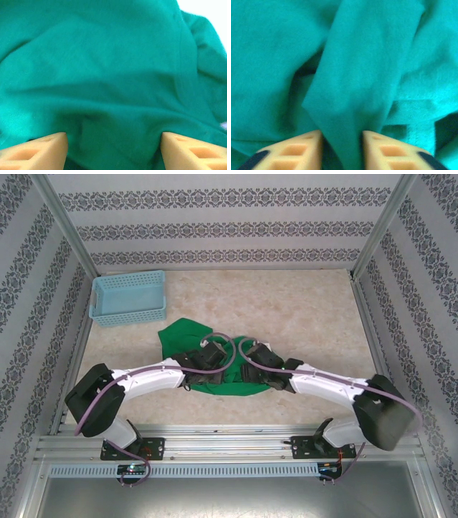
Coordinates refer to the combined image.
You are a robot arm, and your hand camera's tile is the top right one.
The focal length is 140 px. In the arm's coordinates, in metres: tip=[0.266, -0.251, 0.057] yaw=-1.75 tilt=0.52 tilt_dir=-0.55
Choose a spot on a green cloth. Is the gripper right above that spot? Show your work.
Green cloth: pixel (365, 71)
Going straight down, the gripper lands at: (343, 137)
Gap right in the image ≈ 0.011 m
Gap up in the image ≈ 0.043 m
Image right, in the arm's axes = (cos(yaw), sin(yaw)) = (cos(-1.75), sin(-1.75)) = (-0.178, -0.984)
Image up, in the arm's axes = (-sin(yaw), cos(yaw)) = (0.984, -0.178)
Move = gap right * image right + gap up * image up = 0.011 * (-0.178, -0.984) + 0.043 * (0.984, -0.178) = (0.040, -0.018) m
New position = tip + move = (0.266, -0.251) + (0.040, -0.018) = (0.306, -0.269) m
Length of the move = sqrt(0.040^2 + (-0.018)^2) = 0.044 m
Lined up (within 0.02 m)? 0.044 >= 0.02, so no
